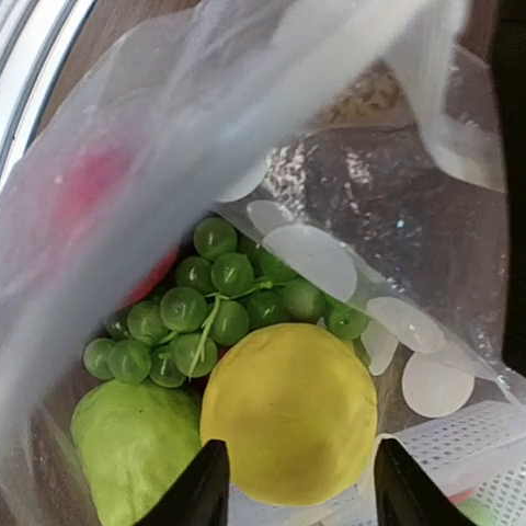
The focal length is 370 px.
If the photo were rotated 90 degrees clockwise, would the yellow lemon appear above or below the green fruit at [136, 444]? below
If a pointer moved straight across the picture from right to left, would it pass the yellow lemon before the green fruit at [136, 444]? yes
